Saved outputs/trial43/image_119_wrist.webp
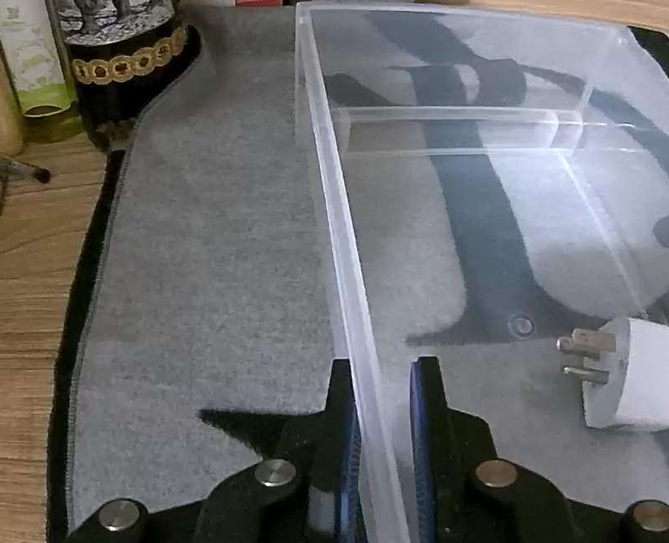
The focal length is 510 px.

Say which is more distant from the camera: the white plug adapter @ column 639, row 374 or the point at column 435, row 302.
The point at column 435, row 302
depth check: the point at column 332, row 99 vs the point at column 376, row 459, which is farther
The point at column 332, row 99
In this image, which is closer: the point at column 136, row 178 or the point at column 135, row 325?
The point at column 135, row 325
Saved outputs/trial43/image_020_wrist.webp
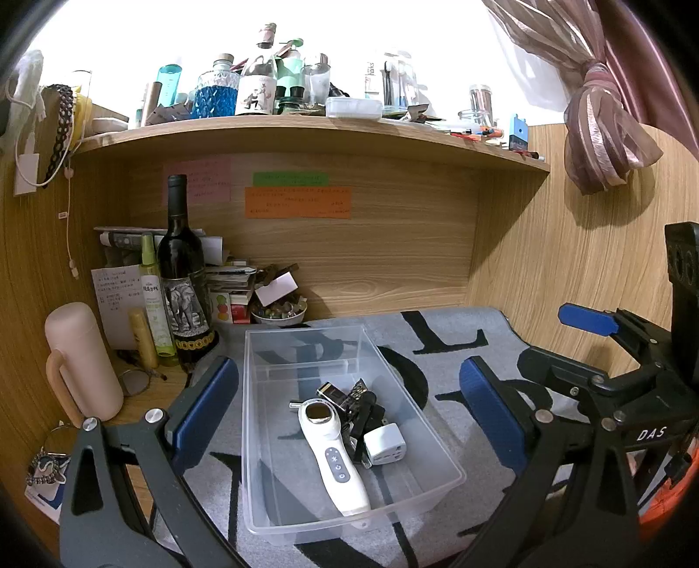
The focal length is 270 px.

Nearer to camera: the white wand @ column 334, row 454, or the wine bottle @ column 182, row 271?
The white wand
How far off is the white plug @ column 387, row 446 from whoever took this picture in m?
Approx. 0.224 m
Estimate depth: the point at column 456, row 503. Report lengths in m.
Approx. 0.180 m
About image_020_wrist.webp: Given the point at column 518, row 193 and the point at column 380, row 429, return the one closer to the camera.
The point at column 380, row 429
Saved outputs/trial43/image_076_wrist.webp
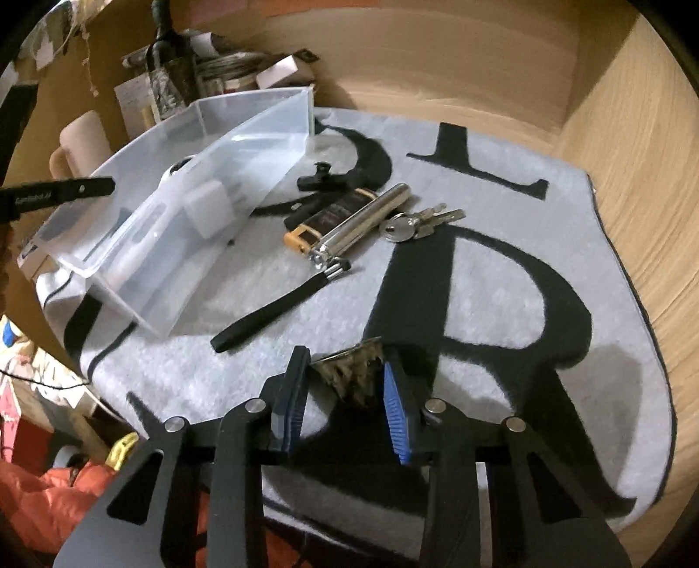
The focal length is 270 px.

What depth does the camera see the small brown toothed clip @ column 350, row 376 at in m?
Approx. 0.110 m
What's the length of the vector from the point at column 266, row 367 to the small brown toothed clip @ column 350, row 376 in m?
Approx. 0.045 m
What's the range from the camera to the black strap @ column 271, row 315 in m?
Approx. 0.144 m
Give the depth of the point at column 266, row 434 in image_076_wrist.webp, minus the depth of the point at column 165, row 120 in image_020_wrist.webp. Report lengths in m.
-0.168 m
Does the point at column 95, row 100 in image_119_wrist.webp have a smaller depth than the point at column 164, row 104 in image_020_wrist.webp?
Yes
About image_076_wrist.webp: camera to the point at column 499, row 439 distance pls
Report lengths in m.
Approx. 0.062 m
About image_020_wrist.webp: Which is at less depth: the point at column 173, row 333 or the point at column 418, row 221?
The point at column 173, row 333
